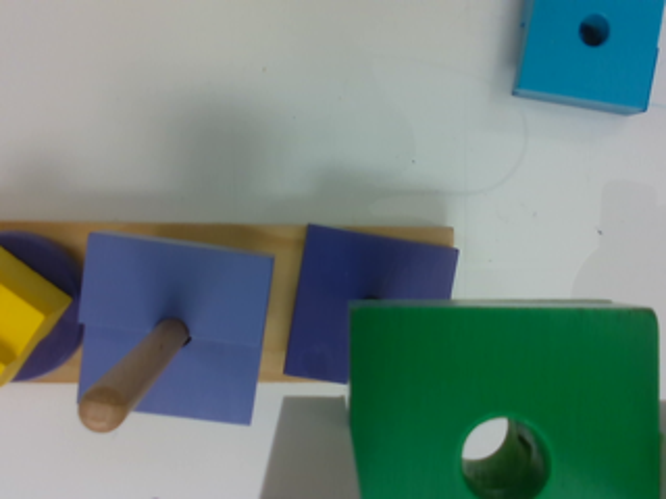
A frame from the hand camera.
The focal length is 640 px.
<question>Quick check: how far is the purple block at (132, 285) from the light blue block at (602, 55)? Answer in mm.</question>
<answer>257</answer>
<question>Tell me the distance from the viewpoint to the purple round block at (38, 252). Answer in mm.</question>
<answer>310</answer>
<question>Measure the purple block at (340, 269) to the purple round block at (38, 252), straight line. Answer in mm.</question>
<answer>146</answer>
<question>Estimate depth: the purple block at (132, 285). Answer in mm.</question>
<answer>263</answer>
